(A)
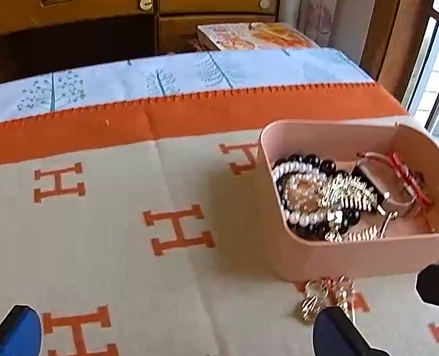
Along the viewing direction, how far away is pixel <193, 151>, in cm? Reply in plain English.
About 35.2 centimetres.
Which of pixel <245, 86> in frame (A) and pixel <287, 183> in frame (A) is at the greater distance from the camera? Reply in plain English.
Pixel <245, 86> in frame (A) is further.
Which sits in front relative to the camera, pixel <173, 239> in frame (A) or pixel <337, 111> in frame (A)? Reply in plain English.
I'd say pixel <173, 239> in frame (A).
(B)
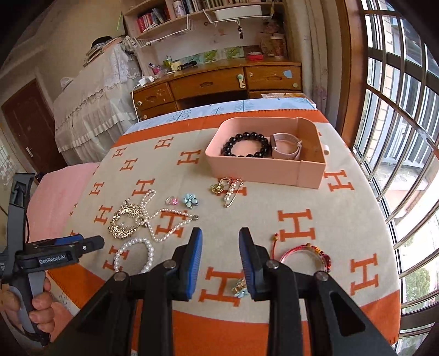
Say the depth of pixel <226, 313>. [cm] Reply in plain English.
14.4 centimetres or so.
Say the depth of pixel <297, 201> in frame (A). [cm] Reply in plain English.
30.3 centimetres or so.
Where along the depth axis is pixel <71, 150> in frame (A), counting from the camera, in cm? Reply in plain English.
The depth is 34.2 centimetres.
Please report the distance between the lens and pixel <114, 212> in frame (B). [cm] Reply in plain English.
I'd estimate 28.0 centimetres.
